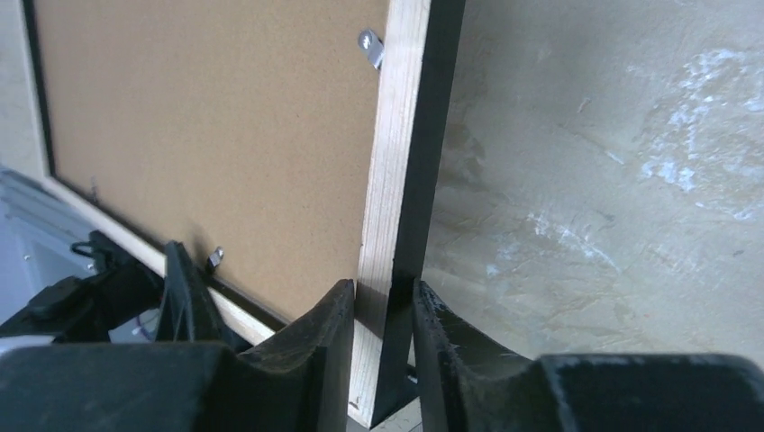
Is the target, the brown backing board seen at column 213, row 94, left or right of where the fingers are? left
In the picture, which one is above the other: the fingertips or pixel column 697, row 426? the fingertips
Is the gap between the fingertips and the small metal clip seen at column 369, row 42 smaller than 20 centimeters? yes
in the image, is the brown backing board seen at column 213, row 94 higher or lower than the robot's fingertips higher
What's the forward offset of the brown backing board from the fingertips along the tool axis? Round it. 10 centimeters
